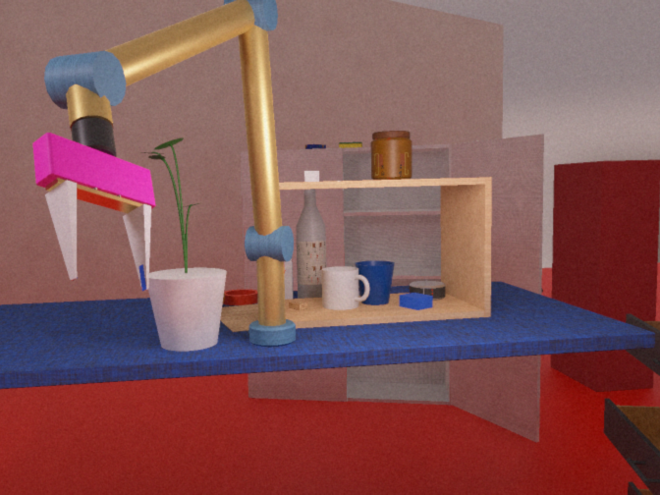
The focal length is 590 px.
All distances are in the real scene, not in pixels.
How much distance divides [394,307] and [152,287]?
54.3cm

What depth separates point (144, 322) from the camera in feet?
4.164

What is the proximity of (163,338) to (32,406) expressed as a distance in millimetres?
1834

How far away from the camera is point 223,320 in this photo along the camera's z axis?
1276 millimetres

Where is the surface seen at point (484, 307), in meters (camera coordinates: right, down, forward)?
(0.328, 0.128, 1.271)

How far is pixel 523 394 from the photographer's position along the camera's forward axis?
2145 mm

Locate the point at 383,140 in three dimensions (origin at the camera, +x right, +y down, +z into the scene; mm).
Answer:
(114, -227, 1260)

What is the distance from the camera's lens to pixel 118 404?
8.251 ft

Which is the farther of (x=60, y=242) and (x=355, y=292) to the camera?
(x=355, y=292)

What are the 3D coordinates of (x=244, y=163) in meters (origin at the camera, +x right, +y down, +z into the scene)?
(-0.362, -0.354, 2.466)

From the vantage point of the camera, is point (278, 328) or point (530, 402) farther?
point (530, 402)

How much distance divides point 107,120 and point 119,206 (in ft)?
0.349

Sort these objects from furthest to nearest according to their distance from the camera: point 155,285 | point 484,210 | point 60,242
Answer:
1. point 484,210
2. point 155,285
3. point 60,242

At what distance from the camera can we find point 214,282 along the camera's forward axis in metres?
1.040

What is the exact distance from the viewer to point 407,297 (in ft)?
4.288

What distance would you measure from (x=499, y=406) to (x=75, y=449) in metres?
1.568

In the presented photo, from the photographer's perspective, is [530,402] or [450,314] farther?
[530,402]

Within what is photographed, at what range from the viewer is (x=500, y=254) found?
219.2 cm

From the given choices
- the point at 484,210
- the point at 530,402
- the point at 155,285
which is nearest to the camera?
the point at 155,285

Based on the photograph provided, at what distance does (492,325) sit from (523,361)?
3.394 feet

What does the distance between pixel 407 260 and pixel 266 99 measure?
1737 mm

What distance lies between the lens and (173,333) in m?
1.033

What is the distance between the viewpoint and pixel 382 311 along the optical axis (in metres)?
1.276
